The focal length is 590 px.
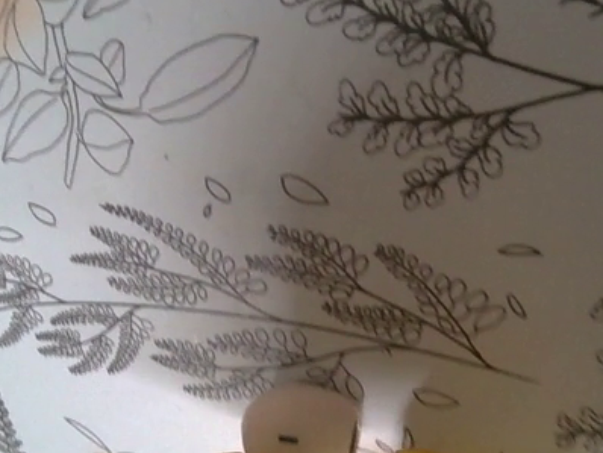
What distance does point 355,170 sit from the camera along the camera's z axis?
0.078 metres

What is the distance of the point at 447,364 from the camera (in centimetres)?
8.4

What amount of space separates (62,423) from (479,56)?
0.353 ft

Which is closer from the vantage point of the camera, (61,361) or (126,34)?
(126,34)

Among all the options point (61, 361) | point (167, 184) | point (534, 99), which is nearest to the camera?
point (534, 99)

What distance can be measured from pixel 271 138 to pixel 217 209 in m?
0.015

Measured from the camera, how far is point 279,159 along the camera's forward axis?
0.081 m

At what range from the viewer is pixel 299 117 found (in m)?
0.078

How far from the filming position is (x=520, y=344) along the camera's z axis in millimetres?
79

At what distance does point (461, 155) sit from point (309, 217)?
0.022 m

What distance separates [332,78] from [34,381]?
0.089 metres

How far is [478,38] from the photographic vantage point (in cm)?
6.7

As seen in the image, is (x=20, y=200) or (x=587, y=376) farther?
(x=20, y=200)

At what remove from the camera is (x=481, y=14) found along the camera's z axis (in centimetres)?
6.6

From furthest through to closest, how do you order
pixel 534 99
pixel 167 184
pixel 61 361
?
pixel 61 361 → pixel 167 184 → pixel 534 99

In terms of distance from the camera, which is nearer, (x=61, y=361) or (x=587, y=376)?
(x=587, y=376)

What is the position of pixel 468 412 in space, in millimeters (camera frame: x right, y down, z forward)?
(25, 28, 86)

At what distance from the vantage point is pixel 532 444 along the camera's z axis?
8.4cm

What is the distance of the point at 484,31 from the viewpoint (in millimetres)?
66

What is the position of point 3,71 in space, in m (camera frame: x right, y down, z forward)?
(-0.045, -0.024, 0.092)

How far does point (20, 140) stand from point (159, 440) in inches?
2.38

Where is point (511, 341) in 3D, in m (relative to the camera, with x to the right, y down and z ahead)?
(0.029, 0.016, 0.079)

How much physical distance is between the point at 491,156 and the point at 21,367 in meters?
0.100
